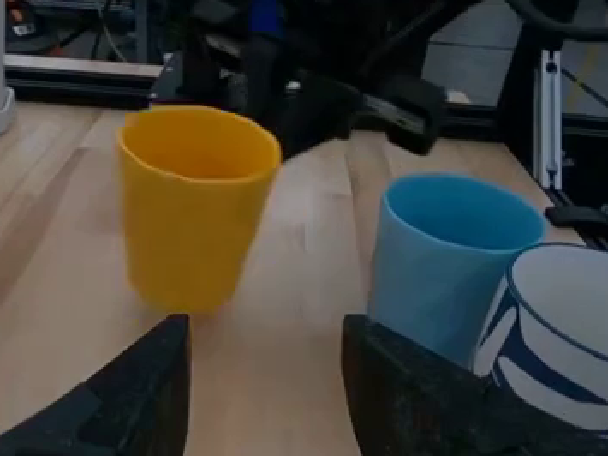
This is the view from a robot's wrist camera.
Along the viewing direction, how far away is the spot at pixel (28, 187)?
Roughly 0.470 m.

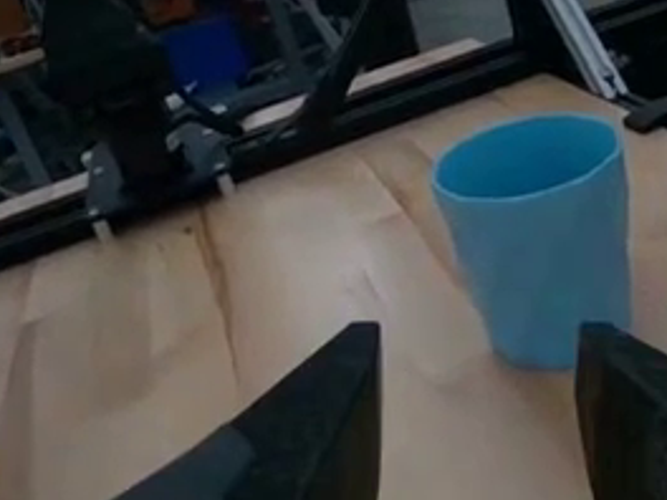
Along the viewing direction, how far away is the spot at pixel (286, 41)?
Roughly 2.867 m.

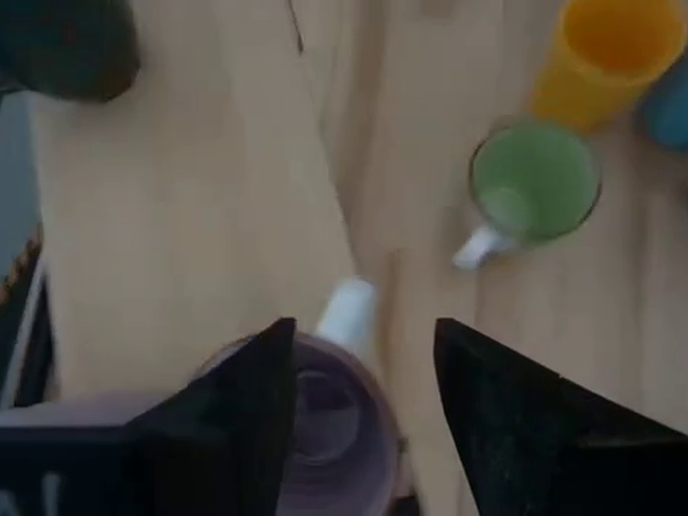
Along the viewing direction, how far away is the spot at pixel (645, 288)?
Roughly 0.397 m.

